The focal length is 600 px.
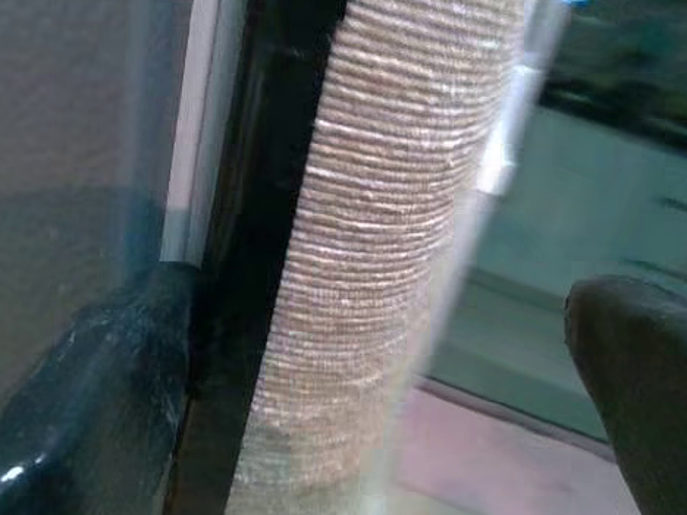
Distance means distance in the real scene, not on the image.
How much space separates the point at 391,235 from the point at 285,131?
0.074 feet

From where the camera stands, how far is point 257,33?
0.238 feet

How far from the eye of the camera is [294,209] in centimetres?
8.3

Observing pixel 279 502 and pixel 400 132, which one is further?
pixel 279 502

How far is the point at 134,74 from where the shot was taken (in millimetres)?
86

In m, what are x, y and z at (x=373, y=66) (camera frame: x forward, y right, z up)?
(0.075, 0.004, 0.024)

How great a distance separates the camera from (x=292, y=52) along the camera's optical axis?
73 mm

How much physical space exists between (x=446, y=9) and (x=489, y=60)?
0.010m

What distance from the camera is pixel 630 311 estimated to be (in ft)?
0.272

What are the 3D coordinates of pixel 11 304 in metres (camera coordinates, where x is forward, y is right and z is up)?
(0.108, -0.060, -0.009)

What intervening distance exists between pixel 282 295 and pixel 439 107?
3.5 centimetres

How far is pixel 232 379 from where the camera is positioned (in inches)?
3.69

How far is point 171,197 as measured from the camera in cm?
9.0

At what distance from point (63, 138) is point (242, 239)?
3.4 cm

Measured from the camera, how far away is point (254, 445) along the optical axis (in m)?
0.100

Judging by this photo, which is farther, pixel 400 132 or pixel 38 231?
pixel 38 231

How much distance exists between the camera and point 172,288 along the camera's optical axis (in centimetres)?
8.4

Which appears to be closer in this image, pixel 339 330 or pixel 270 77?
pixel 270 77

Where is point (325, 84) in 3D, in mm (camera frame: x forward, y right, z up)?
(75, -2, 22)

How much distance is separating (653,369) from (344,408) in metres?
0.050
